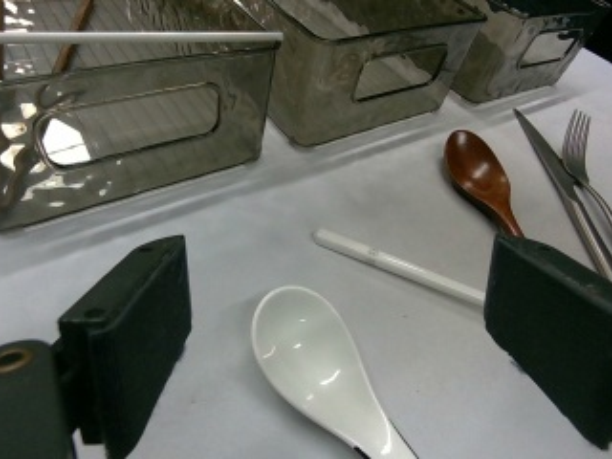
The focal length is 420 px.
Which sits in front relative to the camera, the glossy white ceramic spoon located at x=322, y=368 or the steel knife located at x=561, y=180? the glossy white ceramic spoon
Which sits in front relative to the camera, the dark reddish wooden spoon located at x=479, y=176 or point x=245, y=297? point x=245, y=297
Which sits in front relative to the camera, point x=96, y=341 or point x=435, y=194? point x=96, y=341
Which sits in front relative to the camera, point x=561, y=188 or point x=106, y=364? point x=106, y=364
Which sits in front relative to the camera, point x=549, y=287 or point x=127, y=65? point x=549, y=287
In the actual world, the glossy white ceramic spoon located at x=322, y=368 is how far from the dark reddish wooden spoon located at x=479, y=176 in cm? about 17.6 cm
